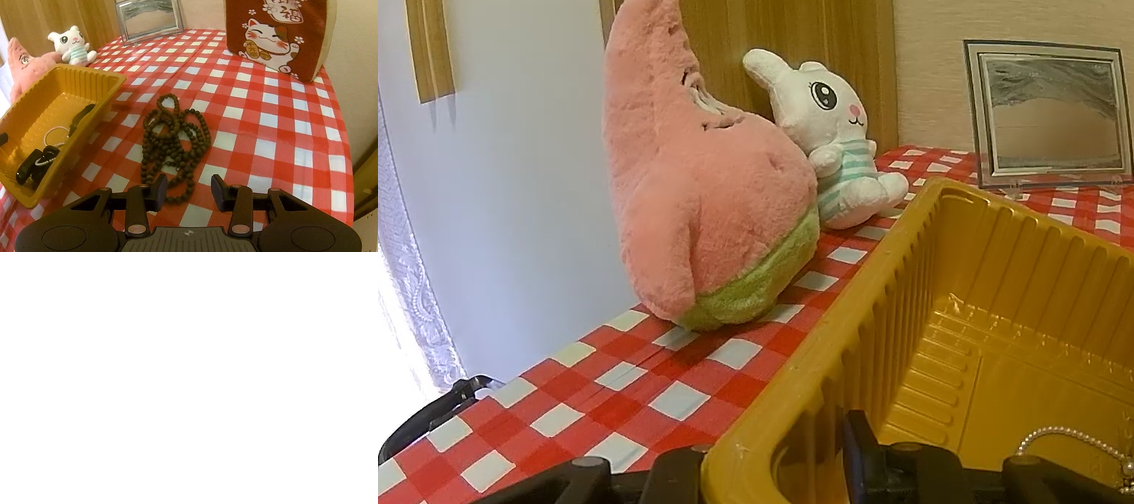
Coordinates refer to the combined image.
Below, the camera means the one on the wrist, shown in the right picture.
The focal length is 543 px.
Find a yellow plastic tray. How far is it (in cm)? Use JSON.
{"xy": [968, 237], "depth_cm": 31.7}
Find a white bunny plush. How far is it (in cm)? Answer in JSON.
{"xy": [838, 137], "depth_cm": 48.3}
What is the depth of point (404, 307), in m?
0.915
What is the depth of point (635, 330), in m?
0.388
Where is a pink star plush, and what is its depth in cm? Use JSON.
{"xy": [692, 180], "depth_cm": 31.7}
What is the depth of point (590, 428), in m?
0.289
